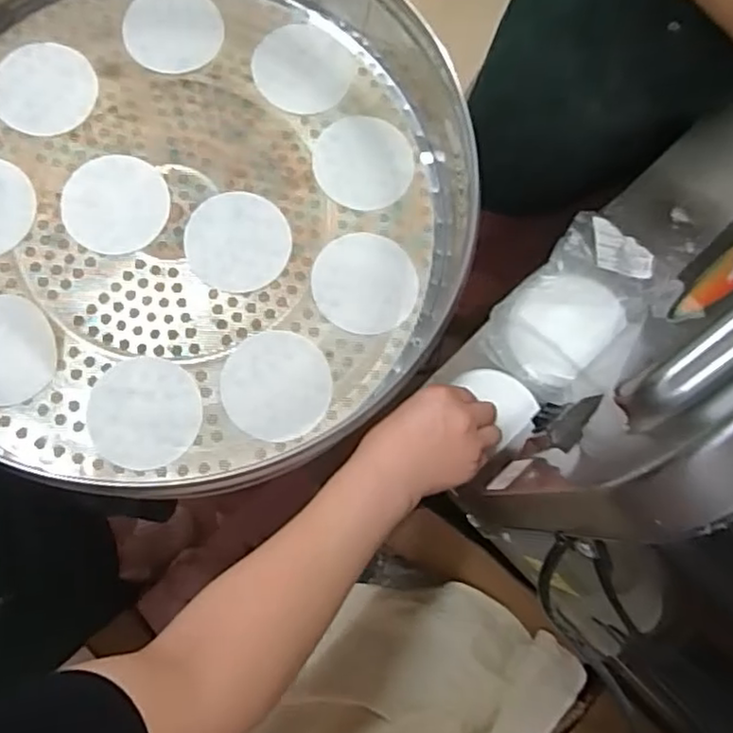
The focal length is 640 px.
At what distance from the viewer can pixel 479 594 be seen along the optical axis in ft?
2.343

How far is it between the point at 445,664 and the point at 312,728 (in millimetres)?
153

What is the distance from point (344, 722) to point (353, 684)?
0.044 meters

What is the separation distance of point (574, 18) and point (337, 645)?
693 mm

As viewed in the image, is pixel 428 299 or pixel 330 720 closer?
pixel 428 299

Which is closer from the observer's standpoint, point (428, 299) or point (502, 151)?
point (428, 299)

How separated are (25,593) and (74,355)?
0.198 m

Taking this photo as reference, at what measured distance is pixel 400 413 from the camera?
490mm

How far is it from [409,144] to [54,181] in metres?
0.335

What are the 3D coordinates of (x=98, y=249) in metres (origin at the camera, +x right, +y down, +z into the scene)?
(-0.241, -0.106, 0.551)

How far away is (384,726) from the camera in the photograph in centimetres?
66.3

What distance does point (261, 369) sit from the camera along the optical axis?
55.7 centimetres

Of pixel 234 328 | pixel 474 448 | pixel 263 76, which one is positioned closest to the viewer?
pixel 474 448

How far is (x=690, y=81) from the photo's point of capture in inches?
24.49

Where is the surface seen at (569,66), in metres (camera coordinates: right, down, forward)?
(0.190, -0.286, 0.640)

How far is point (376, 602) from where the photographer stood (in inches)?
28.66

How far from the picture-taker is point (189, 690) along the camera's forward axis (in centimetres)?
32.8

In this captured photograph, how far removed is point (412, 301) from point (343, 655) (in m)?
0.418

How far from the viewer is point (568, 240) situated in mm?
604

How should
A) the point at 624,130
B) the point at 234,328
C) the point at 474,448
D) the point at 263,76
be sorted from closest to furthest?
the point at 474,448, the point at 234,328, the point at 263,76, the point at 624,130

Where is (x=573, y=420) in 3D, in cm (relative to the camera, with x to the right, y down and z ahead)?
(13.2, 3.5, 43.5)

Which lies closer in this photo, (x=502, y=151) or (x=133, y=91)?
(x=133, y=91)

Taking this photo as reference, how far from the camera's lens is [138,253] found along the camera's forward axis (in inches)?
21.90
